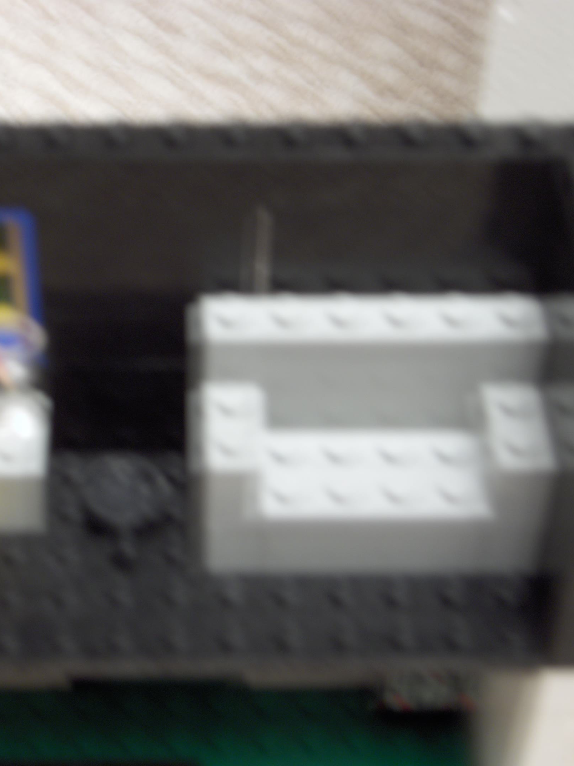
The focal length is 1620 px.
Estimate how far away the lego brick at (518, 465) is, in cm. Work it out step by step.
Edges: (514, 381), (522, 572)
Real size ≈ 2.8 cm
Size in the image = √((522 − 514)² + (572 − 381)²) = 191 px
Depth = focal length × real size / size in the image = 1620 × 2.8 / 191 = 23.7 cm
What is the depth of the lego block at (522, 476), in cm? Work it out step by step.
Edges: (516, 381), (523, 571)
Real size ≈ 2.7 cm
Size in the image = √((523 − 516)² + (571 − 381)²) = 190 px
Depth = focal length × real size / size in the image = 1620 × 2.7 / 190 = 23.0 cm
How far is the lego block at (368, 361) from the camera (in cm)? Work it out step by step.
Edges: (187, 358), (544, 358)
Real size ≈ 5.2 cm
Size in the image = 544 − 187 = 357 px
Depth = focal length × real size / size in the image = 1620 × 5.2 / 357 = 23.6 cm
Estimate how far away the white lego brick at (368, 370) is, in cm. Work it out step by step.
Edges: (187, 358), (544, 358)
Real size ≈ 5.2 cm
Size in the image = 544 − 187 = 357 px
Depth = focal length × real size / size in the image = 1620 × 5.2 / 357 = 23.6 cm
